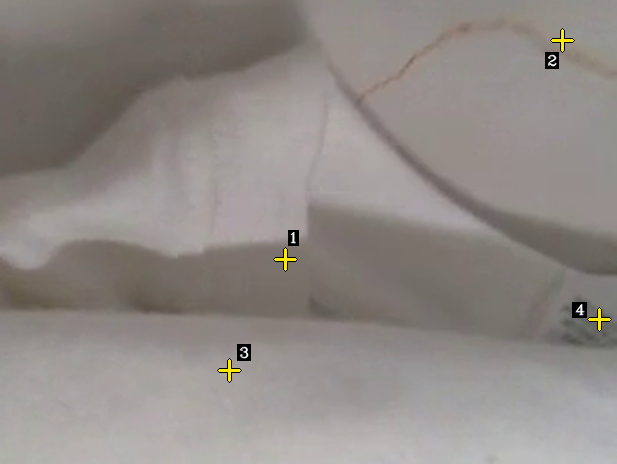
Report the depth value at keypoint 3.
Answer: Around 13.6 centimetres.
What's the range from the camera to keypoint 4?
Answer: I'd estimate 20.0 centimetres.
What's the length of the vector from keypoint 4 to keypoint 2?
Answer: approx 6.0 centimetres
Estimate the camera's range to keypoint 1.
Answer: Close to 15.8 centimetres.
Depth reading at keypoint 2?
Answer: 17.6 centimetres, roughly.
